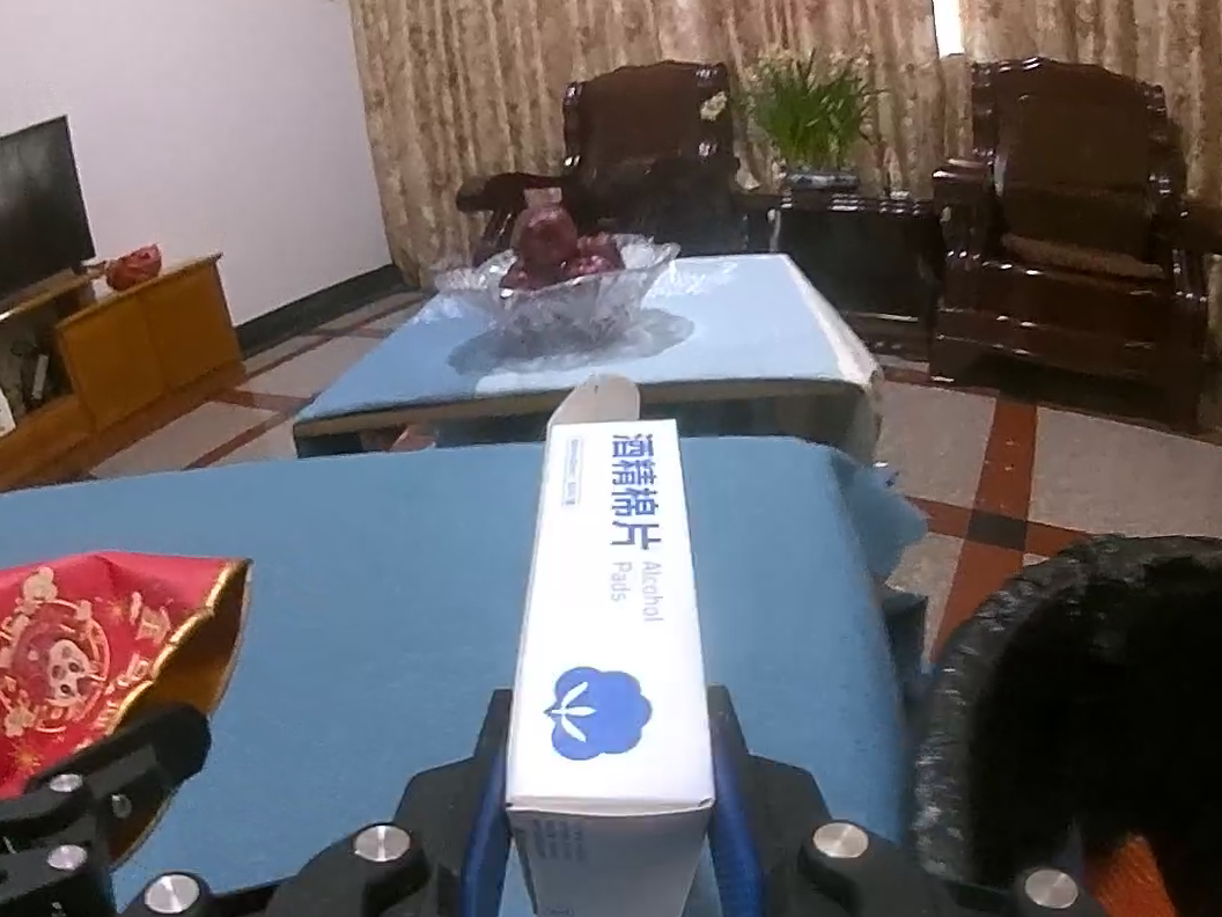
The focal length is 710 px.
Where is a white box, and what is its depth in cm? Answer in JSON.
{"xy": [610, 790], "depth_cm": 9.7}
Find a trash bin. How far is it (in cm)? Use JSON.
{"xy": [1195, 696], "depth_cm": 29.1}
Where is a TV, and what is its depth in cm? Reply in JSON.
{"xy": [31, 230], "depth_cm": 192.0}
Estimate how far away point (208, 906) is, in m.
0.063
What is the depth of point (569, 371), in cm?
68.7
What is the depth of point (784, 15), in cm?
214.0
